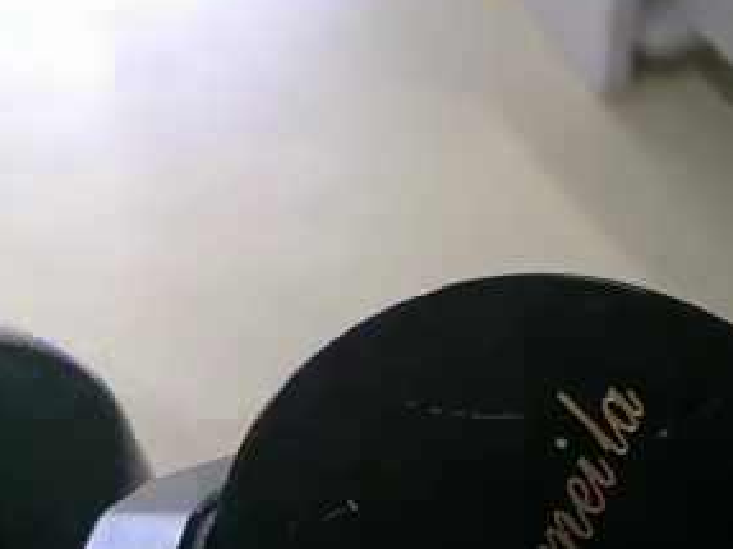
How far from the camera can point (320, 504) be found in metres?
0.073

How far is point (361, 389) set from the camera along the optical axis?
0.258 feet

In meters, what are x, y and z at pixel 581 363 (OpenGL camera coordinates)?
(0.017, -0.007, -0.079)

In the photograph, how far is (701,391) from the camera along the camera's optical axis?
77mm

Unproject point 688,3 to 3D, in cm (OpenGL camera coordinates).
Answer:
(5.9, 5.0, -18.6)

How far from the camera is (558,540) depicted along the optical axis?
7.0cm

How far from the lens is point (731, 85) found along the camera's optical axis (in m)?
0.199

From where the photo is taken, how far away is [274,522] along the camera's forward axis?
0.072 meters

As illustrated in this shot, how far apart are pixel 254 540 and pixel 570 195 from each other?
0.404 ft

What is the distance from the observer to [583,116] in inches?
7.76

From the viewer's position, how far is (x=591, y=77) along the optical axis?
20.1cm

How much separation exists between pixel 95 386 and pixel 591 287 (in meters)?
0.071

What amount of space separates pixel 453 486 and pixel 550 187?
0.386 feet

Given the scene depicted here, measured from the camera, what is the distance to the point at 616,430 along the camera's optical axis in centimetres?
7.5

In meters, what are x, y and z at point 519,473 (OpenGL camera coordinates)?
(0.011, -0.015, -0.073)

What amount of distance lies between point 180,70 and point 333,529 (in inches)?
6.45
